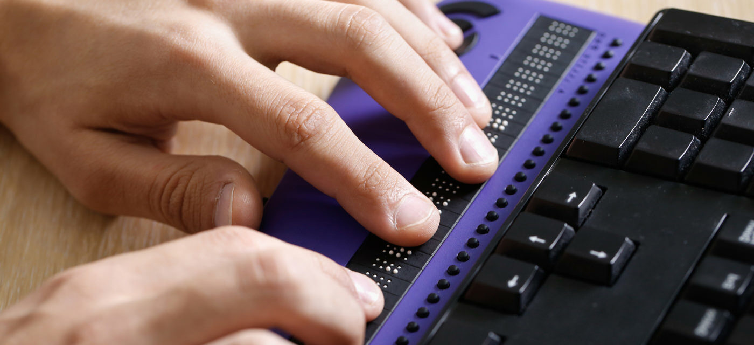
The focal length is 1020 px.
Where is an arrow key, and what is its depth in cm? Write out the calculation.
Location: (505, 284)
Opposite edges: (465, 295), (544, 276)
Apparent size = sqrt((544 - 465)**2 + (295 - 276)**2) = 81 px
True size ~ 2.2 cm
Depth = focal length * true size / apparent size = 1020 * 2.2 / 81 = 27.7 cm
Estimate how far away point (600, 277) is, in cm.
26.9
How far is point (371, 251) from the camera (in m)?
0.30
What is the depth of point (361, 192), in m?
0.31
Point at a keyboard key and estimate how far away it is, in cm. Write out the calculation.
Location: (616, 122)
Opposite edges: (584, 158), (651, 84)
Apparent size = sqrt((651 - 584)**2 + (158 - 84)**2) = 100 px
True size ~ 3.0 cm
Depth = focal length * true size / apparent size = 1020 * 3.0 / 100 = 30.6 cm
